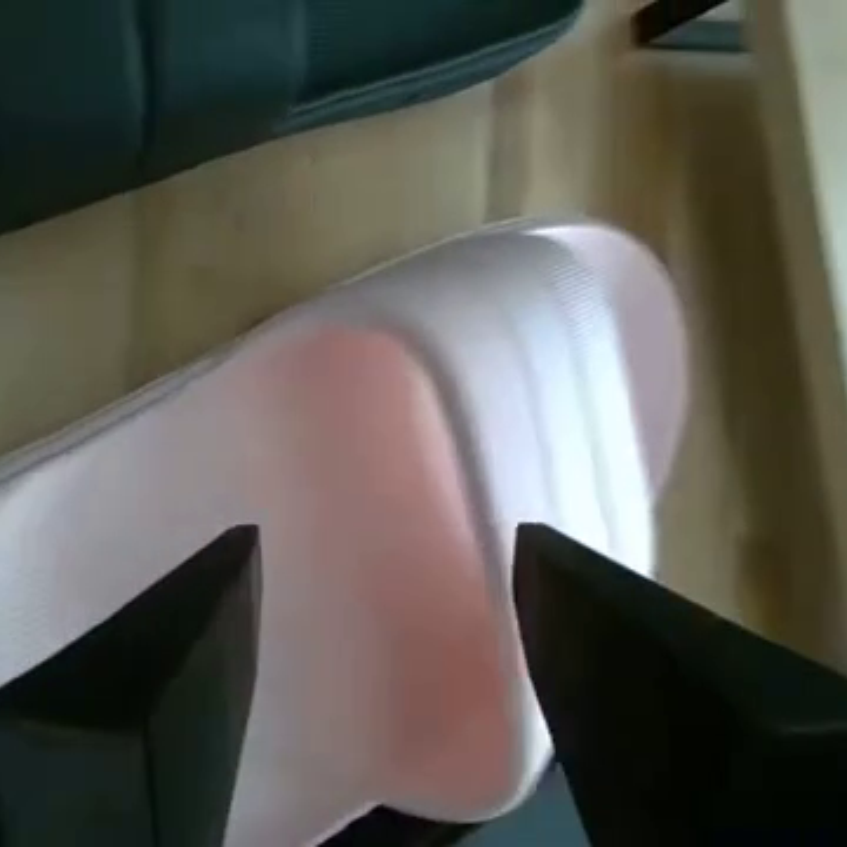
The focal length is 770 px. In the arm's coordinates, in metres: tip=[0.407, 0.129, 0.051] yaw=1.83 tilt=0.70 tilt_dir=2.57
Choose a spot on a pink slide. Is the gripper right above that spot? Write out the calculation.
Pink slide: pixel (448, 403)
Going straight down, the gripper lands at: (295, 542)
Offset right in the image ≈ 0.011 m
Offset up in the image ≈ 0.022 m
Image right, in the arm's axes = (cos(yaw), sin(yaw)) = (cos(1.83), sin(1.83)) = (-0.256, 0.967)
Image up, in the arm's axes = (-sin(yaw), cos(yaw)) = (-0.967, -0.256)
Move = offset right × image right + offset up × image up = 0.011 × (-0.256, 0.967) + 0.022 × (-0.967, -0.256) = (-0.024, 0.005) m
Goal = tip + move = (0.407, 0.129) + (-0.024, 0.005) = (0.383, 0.134) m
Length of the move = √((-0.024)² + 0.005²) = 0.025 m
Lined up (within 0.02 m)? 0.025 ≥ 0.02, so no
